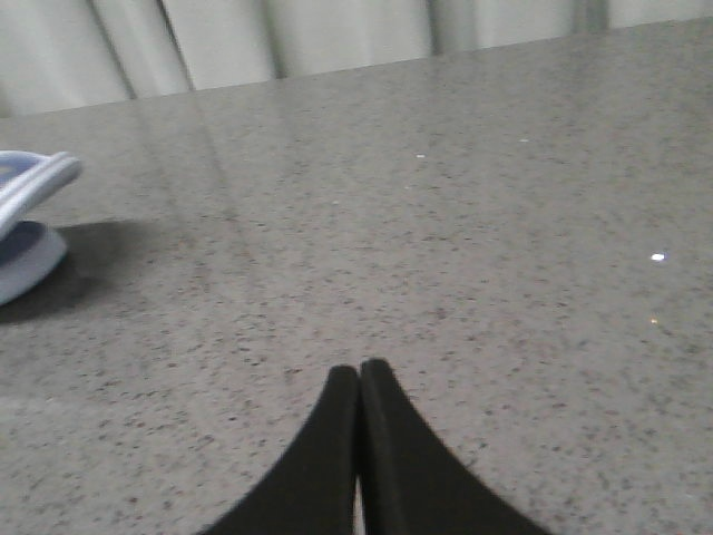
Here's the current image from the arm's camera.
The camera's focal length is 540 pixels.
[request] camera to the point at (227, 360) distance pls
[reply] The depth is 26.9 cm.
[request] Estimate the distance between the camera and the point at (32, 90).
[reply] The point at (32, 90) sits about 63.7 cm away.
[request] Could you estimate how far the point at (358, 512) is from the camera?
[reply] About 18.0 cm from the camera.
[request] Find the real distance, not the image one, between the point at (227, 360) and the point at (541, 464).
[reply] About 15.0 cm, straight-line.
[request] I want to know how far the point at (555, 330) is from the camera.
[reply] Approximately 24.6 cm.
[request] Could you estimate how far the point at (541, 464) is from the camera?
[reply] The depth is 19.9 cm.
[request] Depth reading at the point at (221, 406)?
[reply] Its depth is about 24.7 cm.
